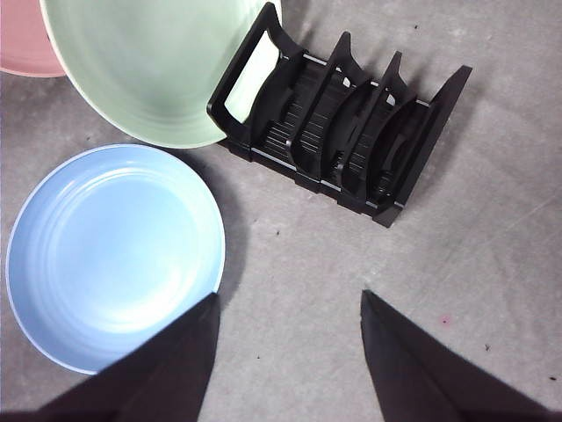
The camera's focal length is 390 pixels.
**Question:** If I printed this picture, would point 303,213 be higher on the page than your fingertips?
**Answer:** yes

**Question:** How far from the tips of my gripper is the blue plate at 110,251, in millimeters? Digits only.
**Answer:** 294

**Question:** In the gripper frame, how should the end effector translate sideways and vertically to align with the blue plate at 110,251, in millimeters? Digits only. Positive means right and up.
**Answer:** (-164, -96)

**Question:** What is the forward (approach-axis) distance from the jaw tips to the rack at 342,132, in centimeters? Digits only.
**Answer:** 24.7

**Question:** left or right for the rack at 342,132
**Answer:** right

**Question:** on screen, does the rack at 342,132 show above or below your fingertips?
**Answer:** above

